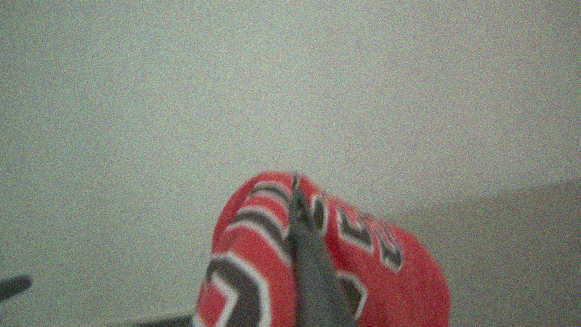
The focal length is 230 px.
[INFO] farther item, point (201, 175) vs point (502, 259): Point (201, 175).
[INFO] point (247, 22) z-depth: 563 mm.
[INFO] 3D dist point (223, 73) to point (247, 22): 132 mm.
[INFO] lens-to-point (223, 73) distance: 576 mm.
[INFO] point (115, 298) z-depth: 634 mm.
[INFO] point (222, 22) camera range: 555 mm.
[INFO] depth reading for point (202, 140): 596 mm.
